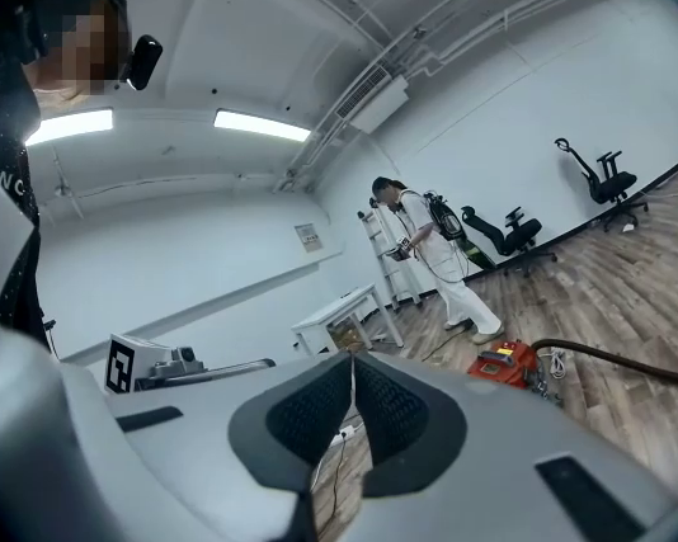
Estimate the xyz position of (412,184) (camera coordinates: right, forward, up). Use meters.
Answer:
(1.199, 2.866, 1.428)

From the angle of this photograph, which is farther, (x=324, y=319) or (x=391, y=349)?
(x=391, y=349)

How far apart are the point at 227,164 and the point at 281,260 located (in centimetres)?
186.3

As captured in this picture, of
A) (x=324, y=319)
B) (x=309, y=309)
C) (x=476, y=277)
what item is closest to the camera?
(x=324, y=319)

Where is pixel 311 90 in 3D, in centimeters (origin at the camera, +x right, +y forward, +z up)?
(-43.7, 216.2, 263.5)

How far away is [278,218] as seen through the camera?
138.17 inches

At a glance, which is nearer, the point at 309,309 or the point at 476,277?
the point at 476,277

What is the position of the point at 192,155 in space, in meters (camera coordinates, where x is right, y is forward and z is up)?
(-2.154, 2.152, 1.646)

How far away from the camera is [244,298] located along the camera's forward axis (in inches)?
107.98

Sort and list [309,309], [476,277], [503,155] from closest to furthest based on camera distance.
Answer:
[503,155], [476,277], [309,309]

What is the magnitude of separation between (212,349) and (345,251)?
10.074 ft

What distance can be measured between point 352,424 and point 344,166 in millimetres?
4004

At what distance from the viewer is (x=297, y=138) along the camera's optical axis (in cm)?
230.7

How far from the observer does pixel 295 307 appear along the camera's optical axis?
126.64 inches

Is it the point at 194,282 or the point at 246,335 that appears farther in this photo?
the point at 246,335

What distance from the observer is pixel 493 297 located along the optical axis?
1.808 meters

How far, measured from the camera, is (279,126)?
6.455 ft

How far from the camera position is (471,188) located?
7.538 feet

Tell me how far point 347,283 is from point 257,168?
2.898m

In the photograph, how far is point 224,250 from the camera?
8.808 feet

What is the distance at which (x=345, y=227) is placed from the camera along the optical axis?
400.7cm

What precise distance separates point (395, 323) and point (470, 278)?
1.407 metres

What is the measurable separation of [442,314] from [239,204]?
362.1cm
